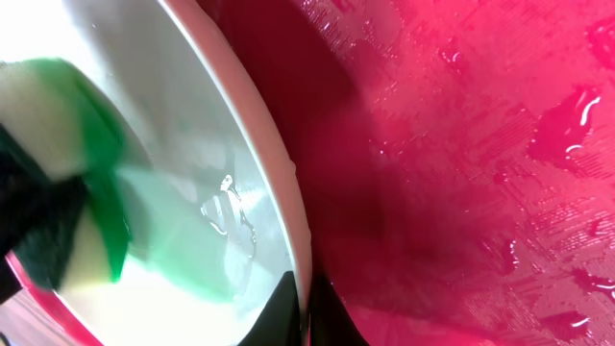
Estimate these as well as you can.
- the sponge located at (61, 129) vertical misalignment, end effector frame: Up by 41 mm
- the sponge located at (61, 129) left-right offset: Left by 83 mm
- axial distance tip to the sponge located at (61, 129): 29 mm
